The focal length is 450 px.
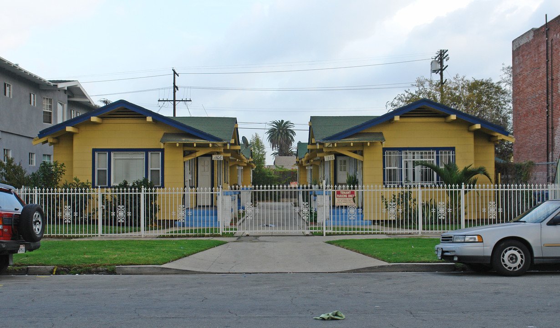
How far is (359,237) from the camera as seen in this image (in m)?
13.8

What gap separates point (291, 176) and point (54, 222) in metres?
31.6

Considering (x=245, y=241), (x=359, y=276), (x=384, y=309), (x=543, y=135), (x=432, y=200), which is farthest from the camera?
(x=543, y=135)

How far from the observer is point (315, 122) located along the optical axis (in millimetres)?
21984

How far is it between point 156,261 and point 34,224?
2.57 meters

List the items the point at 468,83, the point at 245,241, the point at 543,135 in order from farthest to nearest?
the point at 468,83 → the point at 543,135 → the point at 245,241

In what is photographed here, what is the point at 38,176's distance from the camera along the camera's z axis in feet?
56.0

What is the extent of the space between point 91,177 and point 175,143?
358cm

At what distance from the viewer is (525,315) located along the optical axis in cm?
564

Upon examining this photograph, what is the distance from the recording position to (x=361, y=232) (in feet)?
47.5

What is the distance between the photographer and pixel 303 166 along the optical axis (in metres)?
35.2

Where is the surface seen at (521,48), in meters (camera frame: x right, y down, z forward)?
(11.70, -5.60, 21.88)

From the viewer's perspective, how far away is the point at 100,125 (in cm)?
1788

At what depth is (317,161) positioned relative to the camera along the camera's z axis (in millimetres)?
26750

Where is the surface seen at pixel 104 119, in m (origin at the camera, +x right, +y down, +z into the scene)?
(-6.96, -1.76, 17.91)

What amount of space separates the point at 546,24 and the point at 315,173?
14.2 meters

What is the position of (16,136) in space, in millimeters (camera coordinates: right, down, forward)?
(-14213, -1484, 24375)

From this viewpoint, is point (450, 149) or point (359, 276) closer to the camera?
point (359, 276)

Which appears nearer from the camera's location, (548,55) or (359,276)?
(359,276)

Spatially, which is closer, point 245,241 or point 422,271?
point 422,271

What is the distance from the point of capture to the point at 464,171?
16.4 metres

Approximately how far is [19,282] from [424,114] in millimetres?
14700

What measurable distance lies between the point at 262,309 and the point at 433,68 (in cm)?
3318
